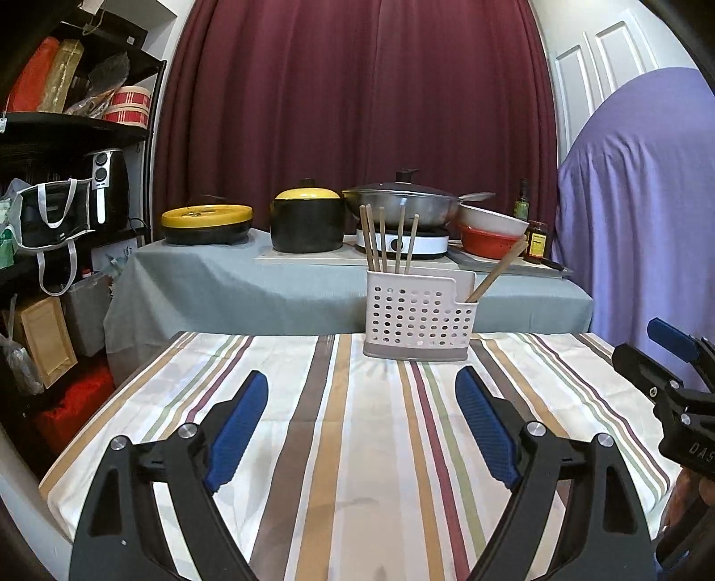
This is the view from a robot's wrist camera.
Question: Depth reading at the surface at 282,491? In centimeters, please.
Answer: 20.4

Question: What's the additional depth of the surface at 319,124 compared with the surface at 244,324? In centimeters, please.
Answer: 31.4

Question: What distance is the surface at 325,352 from the camera at? In centimeters, please.
Answer: 46.5

Question: Report the depth value at the surface at 299,86. In centimeters, please.
Answer: 84.5

Question: How much distance separates the camera from the surface at 428,294? In centimeters, please.
Answer: 41.3

